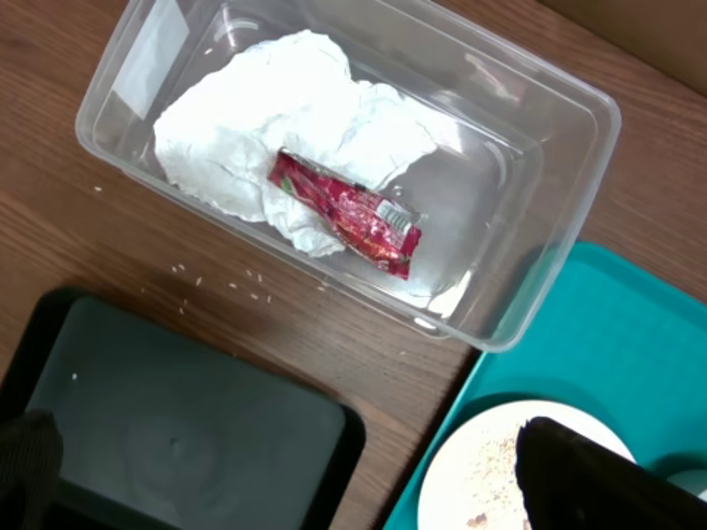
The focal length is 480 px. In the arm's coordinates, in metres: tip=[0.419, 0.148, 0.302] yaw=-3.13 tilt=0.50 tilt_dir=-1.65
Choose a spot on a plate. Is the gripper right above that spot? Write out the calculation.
Plate: pixel (469, 499)
Going straight down, the gripper lands at: (275, 323)
Offset right in the image: about 0.161 m
Offset up in the image: about -0.145 m
Image right, in the arm's axes = (cos(yaw), sin(yaw)) = (cos(-3.13), sin(-3.13)) = (-1.000, -0.012)
Image up, in the arm's axes = (-sin(yaw), cos(yaw)) = (0.012, -1.000)
Move = offset right * image right + offset up * image up = 0.161 * (-1.000, -0.012) + (-0.145) * (0.012, -1.000) = (-0.163, 0.143) m
Goal = tip + move = (0.419, 0.148) + (-0.163, 0.143) = (0.256, 0.291) m
Length of the move = sqrt((-0.163)^2 + 0.143^2) = 0.217 m
Lined up (within 0.02 m)? 0.217 >= 0.02, so no
